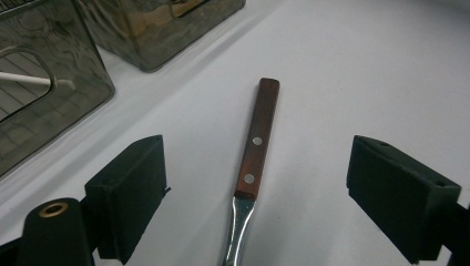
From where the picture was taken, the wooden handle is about 14.1 centimetres away.
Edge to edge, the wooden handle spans 1.4 centimetres.
